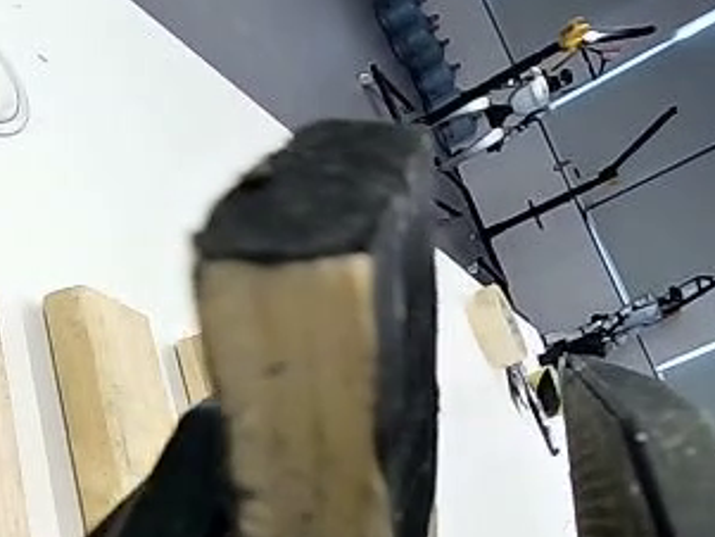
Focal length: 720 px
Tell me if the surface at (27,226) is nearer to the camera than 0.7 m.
Yes
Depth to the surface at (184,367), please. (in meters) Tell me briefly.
Around 0.349 m.
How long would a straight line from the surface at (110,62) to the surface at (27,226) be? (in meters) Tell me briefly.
roughly 0.153 m
